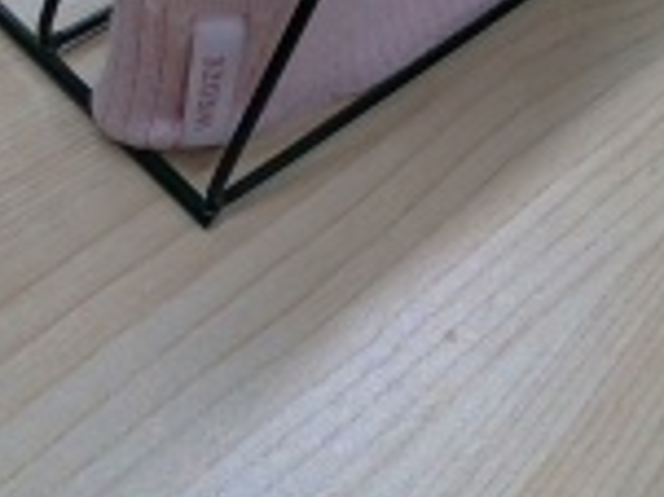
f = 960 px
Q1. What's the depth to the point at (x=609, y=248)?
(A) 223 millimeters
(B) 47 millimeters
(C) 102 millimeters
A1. A

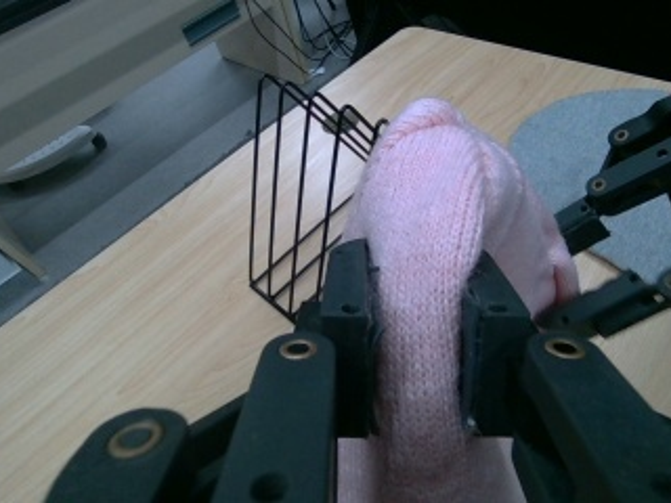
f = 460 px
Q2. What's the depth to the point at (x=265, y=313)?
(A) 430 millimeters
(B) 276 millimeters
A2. A

